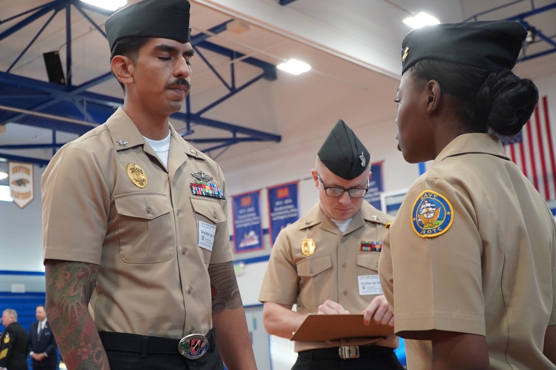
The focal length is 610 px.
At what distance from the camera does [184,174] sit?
2.05 metres

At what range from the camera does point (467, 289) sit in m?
1.29

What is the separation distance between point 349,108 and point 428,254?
11.8 m

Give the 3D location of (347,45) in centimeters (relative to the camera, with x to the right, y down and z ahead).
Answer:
(107, -213, 934)

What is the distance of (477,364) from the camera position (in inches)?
49.7

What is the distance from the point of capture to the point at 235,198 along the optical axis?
1512cm

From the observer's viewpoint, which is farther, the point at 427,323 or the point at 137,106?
the point at 137,106

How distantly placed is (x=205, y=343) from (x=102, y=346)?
0.33m

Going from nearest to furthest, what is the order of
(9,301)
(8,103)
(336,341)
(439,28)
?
(439,28) → (336,341) → (8,103) → (9,301)

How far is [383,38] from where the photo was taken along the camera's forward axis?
9.97 meters

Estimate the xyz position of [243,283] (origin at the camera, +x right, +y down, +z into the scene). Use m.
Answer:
(-0.84, 2.37, 14.74)

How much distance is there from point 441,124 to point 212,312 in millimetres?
1054

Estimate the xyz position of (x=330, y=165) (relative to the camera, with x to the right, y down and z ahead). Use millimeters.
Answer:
(309, -114, 3590)

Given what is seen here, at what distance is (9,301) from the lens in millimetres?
15062

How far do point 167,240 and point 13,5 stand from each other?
9828 mm

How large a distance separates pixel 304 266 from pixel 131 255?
175 centimetres

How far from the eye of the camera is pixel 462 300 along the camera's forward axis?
129cm

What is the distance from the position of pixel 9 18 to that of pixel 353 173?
884cm

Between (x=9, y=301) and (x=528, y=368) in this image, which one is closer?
(x=528, y=368)

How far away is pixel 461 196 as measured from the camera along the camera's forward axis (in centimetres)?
136

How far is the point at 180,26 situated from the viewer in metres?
2.06

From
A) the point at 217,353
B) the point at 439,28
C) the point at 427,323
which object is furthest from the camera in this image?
the point at 217,353

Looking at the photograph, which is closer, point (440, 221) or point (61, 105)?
point (440, 221)
